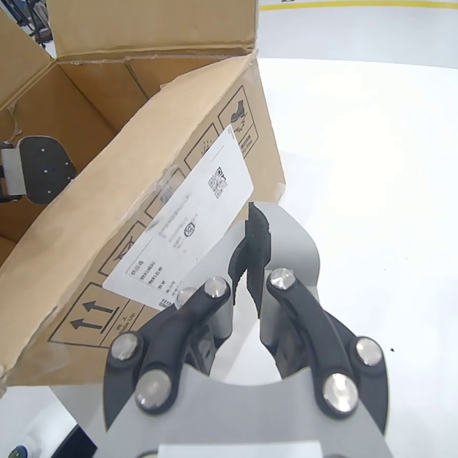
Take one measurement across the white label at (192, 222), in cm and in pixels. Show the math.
Real size ≈ 12.8 cm
Edges: (132, 299), (243, 158)
Size in pixels = √((243 - 132)² + (299 - 158)²) = 179 px
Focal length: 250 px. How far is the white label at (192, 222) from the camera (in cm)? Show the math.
Depth = focal length × real size / size in pixels = 250 × 12.8 / 179 = 17.9 cm
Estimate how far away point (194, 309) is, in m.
0.078
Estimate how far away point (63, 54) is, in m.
0.297
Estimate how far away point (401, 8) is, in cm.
151.3
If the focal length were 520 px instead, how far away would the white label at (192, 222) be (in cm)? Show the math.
Depth = focal length × real size / size in pixels = 520 × 12.8 / 179 = 37.2 cm
